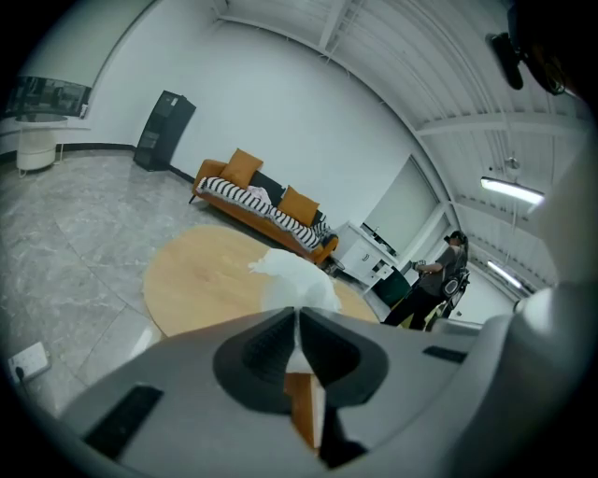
Distance of point (356, 238) from the lens?
1) 3.74 metres 2) 0.47 metres 3) 1.88 metres 4) 0.94 metres
=> 3) 1.88 metres
Measure how far point (377, 289) and point (273, 133) are from each other.
1) 0.85 metres 2) 1.68 metres 3) 3.33 metres 4) 0.43 metres
=> 3) 3.33 metres
Between point (269, 140) and point (180, 203), which is at greater depth?
1) point (269, 140) 2) point (180, 203)
=> 1) point (269, 140)
How big is the depth gap between point (380, 231) and point (273, 133)?
1) 0.94 metres 2) 0.46 metres
=> 1) 0.94 metres
